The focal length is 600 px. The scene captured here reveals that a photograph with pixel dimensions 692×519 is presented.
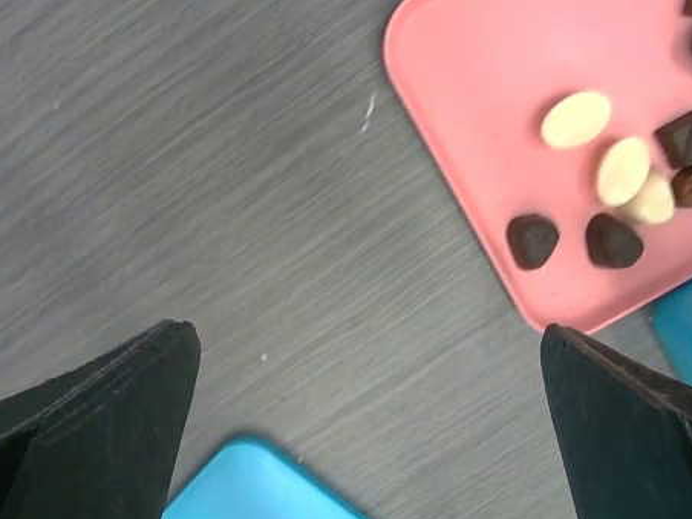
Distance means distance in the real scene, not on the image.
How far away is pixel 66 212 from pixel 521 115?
267 mm

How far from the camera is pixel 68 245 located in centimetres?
36.0

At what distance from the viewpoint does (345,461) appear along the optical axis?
386mm

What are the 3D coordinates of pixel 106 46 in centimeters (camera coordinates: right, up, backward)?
(-13.1, 11.7, -33.5)

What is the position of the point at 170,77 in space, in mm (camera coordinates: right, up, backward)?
(-97, 101, -338)

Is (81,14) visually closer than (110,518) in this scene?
No

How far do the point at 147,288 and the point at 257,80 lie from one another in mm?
138

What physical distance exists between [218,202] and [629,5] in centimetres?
25.6

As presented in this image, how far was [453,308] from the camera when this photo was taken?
0.362m

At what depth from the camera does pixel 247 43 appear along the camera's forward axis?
33.3cm

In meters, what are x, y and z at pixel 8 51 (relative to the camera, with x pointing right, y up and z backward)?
(-0.185, 0.114, -0.337)

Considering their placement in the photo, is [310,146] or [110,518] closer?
[110,518]

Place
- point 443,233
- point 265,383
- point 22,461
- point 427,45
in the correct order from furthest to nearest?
point 265,383, point 443,233, point 427,45, point 22,461

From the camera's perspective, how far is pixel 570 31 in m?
0.324

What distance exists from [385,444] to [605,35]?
276 mm

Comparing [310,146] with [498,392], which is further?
[498,392]

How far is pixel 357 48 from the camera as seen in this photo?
332 mm

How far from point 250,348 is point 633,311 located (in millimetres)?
236

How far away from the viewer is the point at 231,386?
376 millimetres

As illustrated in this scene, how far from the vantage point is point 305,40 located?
33.2cm

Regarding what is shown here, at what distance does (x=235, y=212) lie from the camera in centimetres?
35.3

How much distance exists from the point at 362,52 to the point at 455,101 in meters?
0.058

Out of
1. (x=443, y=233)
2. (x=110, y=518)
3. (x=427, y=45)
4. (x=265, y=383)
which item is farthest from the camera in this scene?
(x=265, y=383)
